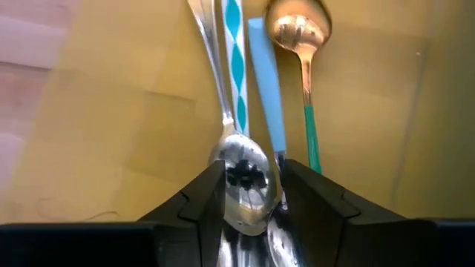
nearer to end effector the blue utensil handle at (263,55) vs the spoon at (297,18) = blue utensil handle
TCP aim correction toward the patterned handle at (236,54) (inches) = 0 left, 2 up
remaining stroke from the fingertips to the patterned handle at (236,54) (inches) = 3
